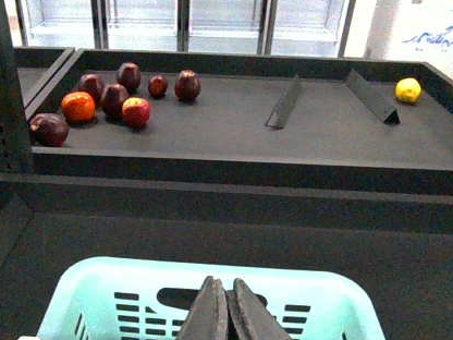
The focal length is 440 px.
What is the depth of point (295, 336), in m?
0.44
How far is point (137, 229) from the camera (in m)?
0.78
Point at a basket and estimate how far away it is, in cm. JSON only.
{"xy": [110, 301], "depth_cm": 43.2}
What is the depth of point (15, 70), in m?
0.72
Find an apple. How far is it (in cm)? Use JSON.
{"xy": [136, 108], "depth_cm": 115.4}
